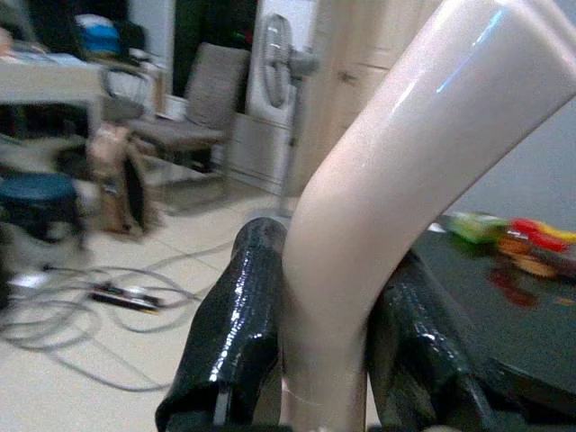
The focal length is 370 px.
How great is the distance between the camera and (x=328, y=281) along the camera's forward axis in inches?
2.63

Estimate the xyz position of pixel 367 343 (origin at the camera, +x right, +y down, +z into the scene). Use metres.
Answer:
(0.016, 0.026, 0.073)

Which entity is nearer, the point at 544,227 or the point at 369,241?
the point at 369,241

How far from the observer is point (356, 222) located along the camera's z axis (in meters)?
0.063

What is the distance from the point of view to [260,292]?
0.204 ft

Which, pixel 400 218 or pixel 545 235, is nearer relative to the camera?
pixel 400 218

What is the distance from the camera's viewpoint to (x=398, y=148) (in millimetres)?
60

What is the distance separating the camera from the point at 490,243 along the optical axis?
1056mm

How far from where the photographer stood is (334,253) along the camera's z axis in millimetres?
65

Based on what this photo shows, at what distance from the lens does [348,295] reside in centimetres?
6.7

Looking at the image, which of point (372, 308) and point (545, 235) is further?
point (545, 235)

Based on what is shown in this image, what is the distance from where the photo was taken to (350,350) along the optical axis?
2.85 inches

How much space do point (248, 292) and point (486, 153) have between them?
0.046 m

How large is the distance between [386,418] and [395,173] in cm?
4.2

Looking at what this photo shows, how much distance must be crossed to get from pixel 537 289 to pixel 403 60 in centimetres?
104.1

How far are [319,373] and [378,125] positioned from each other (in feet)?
0.165

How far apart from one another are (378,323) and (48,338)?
1.158 meters

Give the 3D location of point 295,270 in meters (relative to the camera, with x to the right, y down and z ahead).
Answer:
(0.002, 0.011, 0.070)

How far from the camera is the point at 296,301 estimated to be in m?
0.070

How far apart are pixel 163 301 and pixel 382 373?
3.922 ft

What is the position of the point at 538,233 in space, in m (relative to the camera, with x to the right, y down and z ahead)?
(0.670, 0.056, 0.969)
